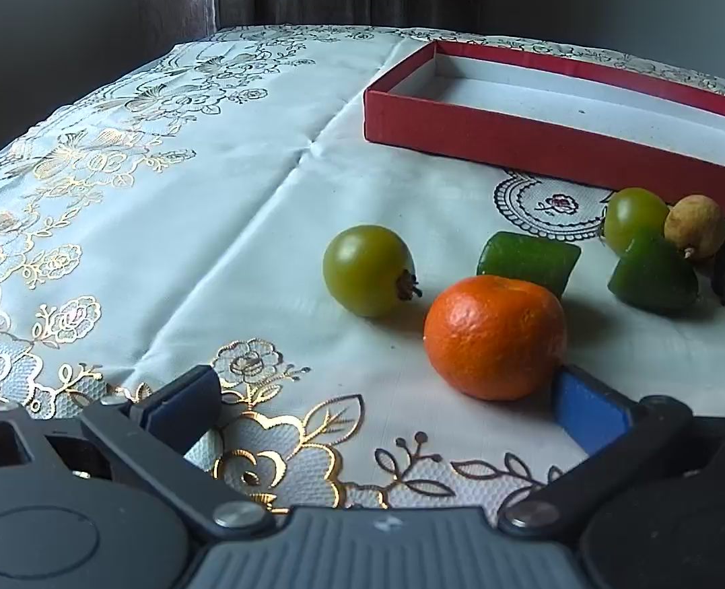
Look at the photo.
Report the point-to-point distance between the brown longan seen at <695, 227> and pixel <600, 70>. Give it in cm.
26.9 centimetres
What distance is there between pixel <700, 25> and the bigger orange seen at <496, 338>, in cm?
121.3 centimetres
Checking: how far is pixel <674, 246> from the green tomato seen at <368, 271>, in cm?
12.9 centimetres
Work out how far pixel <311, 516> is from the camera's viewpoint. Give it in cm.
6.4 centimetres
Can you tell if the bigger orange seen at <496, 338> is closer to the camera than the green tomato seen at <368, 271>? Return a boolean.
true
